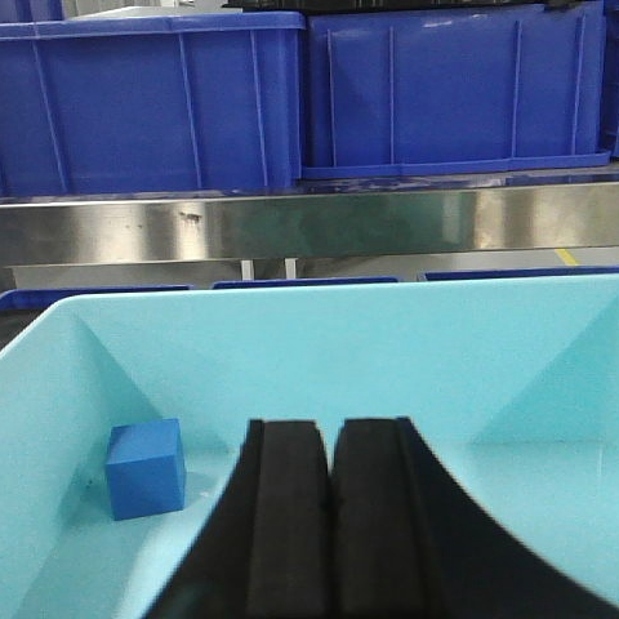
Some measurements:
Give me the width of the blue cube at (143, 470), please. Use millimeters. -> 37
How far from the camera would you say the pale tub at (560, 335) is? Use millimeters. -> 350
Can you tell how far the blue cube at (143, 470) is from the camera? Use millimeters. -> 317
